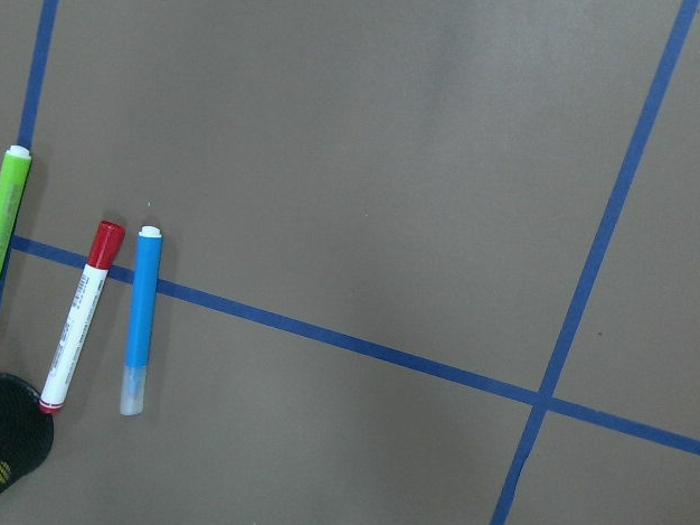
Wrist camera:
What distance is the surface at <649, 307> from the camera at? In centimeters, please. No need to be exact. 35 cm
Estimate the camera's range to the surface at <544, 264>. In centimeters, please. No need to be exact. 35 cm
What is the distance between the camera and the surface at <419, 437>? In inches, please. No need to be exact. 14 in
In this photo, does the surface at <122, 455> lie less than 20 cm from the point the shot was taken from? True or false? false
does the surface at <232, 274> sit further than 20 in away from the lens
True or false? false
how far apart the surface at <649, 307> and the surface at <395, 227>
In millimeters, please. 178 mm
